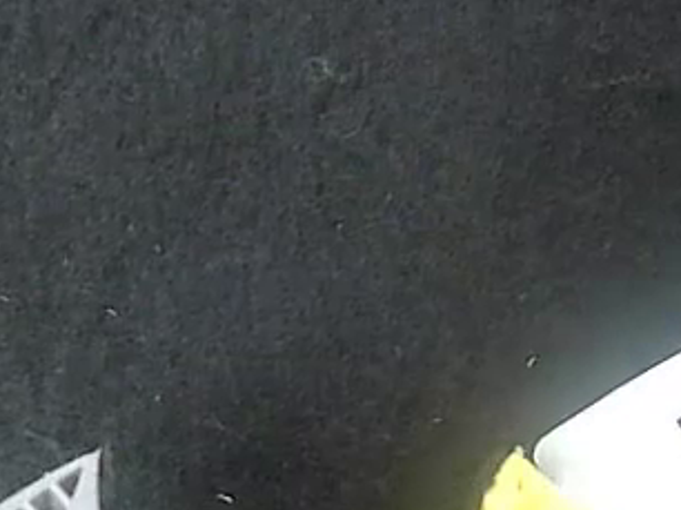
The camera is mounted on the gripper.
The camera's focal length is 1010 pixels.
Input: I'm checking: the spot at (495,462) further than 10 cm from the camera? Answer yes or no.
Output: Yes
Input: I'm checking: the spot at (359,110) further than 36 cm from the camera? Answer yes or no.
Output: No
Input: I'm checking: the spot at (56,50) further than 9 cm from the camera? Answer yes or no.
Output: Yes
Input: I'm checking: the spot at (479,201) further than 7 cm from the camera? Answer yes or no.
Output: Yes
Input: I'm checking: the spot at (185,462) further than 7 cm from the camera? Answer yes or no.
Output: Yes
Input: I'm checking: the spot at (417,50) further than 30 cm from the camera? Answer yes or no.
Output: No
